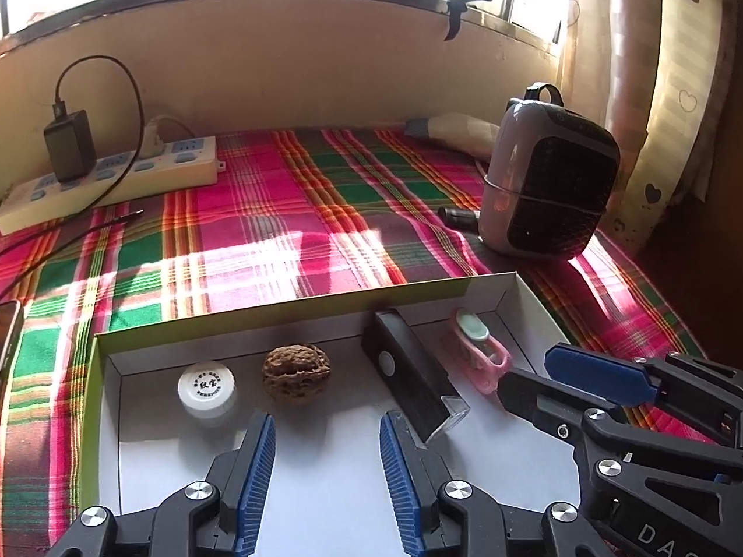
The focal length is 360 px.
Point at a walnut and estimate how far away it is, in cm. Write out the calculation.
Position in the image: (295, 372)
Edge pixels: (261, 373), (330, 373)
Size in the image = 330 - 261 = 69 px
Actual size ≈ 3.1 cm
Depth = focal length × actual size / size in the image = 360 × 3.1 / 69 = 16.2 cm
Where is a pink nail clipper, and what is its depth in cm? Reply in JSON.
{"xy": [482, 349], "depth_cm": 18.4}
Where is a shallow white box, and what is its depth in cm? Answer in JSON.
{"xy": [531, 307], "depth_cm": 19.2}
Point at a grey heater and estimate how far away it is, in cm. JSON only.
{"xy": [549, 179], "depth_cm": 20.9}
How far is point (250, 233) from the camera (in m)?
0.261
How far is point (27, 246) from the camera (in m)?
0.247
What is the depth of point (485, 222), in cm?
25.9
